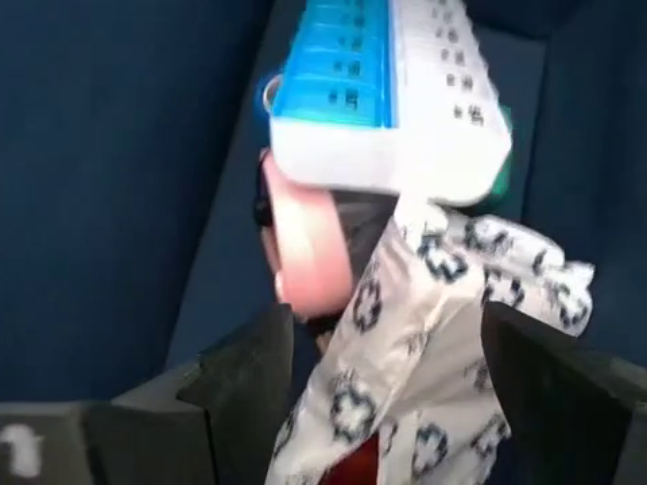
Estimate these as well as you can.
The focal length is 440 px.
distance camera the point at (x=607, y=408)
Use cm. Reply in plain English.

Around 5.9cm.

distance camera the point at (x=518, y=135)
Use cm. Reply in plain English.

Around 27.9cm.

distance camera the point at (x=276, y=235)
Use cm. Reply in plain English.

Around 18.6cm.

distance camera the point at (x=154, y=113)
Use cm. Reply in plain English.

Around 21.5cm.

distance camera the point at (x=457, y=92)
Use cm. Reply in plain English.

Around 17.1cm.

